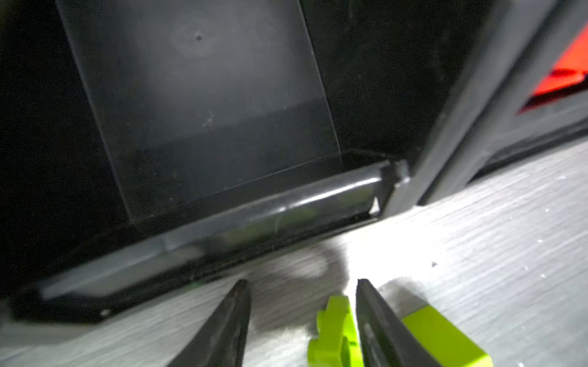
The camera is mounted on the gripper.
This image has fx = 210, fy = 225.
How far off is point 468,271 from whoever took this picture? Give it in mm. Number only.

114

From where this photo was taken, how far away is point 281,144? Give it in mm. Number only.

96

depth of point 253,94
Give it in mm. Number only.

93

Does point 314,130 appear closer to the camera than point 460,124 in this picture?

No

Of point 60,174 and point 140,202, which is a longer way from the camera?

point 140,202

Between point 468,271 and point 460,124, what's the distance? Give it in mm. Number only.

110

